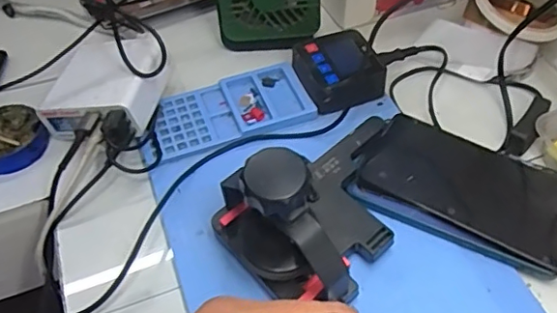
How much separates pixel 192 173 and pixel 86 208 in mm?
85

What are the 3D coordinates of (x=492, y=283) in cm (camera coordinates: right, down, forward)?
(14.9, 8.7, 39.0)

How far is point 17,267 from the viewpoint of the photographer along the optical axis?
0.501 metres

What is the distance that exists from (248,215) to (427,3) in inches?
13.55

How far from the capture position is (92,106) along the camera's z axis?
0.454m

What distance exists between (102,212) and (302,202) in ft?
0.630

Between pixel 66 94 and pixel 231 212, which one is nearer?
pixel 231 212

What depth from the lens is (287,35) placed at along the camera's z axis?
54.2 cm

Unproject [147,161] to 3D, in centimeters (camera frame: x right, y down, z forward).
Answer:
(-10.7, 0.4, 46.6)

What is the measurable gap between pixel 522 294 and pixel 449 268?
5.1cm

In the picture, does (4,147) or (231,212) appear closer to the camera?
(231,212)

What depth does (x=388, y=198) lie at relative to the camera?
0.428 meters

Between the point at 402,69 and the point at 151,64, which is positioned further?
the point at 402,69

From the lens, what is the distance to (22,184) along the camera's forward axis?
46.1 cm

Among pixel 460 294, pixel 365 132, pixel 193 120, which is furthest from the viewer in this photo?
pixel 193 120

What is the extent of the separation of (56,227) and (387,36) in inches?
14.93

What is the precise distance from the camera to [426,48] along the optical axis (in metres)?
0.524

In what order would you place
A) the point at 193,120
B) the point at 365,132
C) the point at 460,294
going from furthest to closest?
1. the point at 193,120
2. the point at 365,132
3. the point at 460,294

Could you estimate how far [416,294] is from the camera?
384 mm

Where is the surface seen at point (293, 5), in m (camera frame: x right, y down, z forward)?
(0.015, -0.145, 0.524)

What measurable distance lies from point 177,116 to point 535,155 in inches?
12.13

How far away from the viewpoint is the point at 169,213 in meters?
0.430

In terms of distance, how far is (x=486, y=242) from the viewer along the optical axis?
1.325 feet
